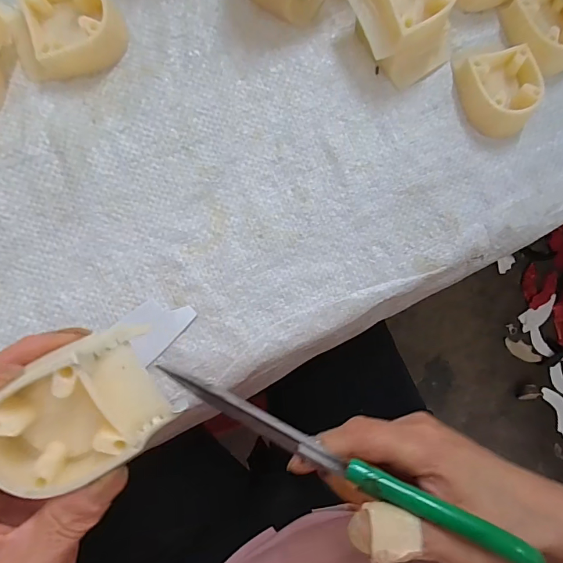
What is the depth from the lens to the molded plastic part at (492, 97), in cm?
27.6
